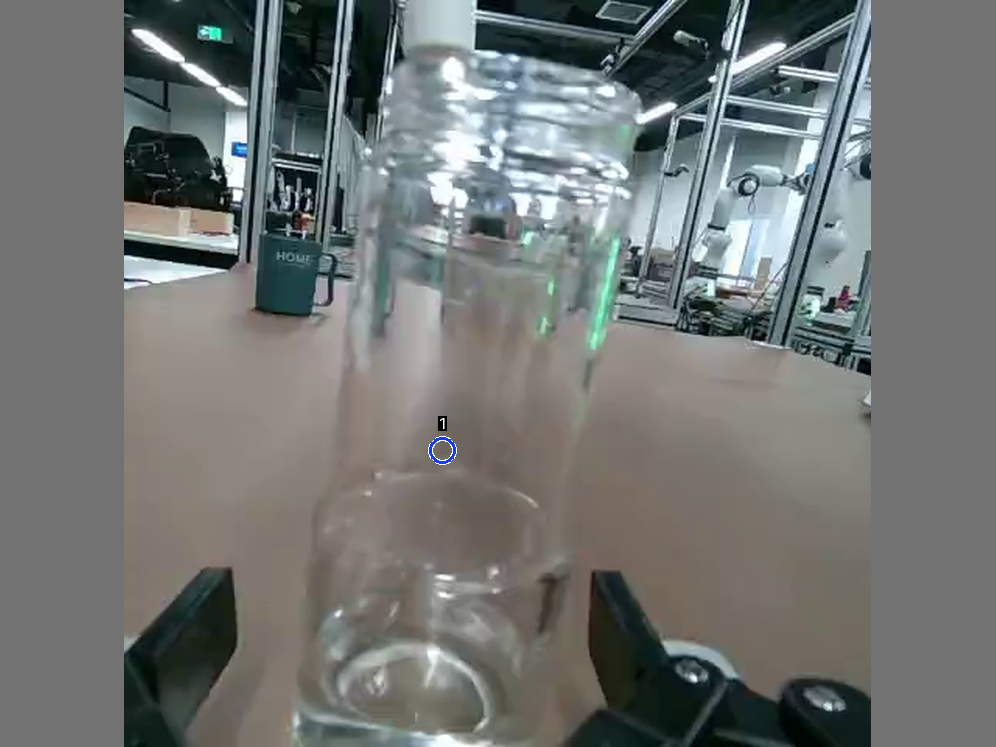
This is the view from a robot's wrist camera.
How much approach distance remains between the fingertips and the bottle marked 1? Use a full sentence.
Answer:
Along the gripper's pointing direction, the bottle marked 1 lies ahead of the fingertips by 0.4 inches.
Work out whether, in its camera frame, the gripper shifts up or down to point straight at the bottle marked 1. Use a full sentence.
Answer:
To aim directly at the bottle marked 1, the end effector must shift, in its own camera frame, up.
